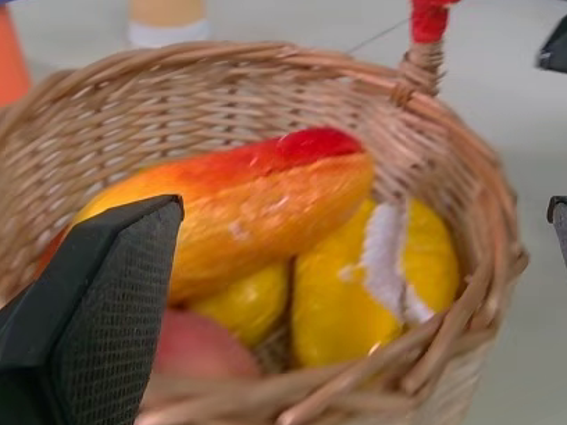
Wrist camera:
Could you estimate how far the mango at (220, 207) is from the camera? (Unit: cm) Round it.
20
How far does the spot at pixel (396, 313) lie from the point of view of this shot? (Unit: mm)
196
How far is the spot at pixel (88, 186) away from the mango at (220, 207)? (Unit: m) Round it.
0.09
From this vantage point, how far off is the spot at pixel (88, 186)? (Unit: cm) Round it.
26
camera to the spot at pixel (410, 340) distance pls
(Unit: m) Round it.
0.13
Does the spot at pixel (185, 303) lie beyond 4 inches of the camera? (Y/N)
Y.
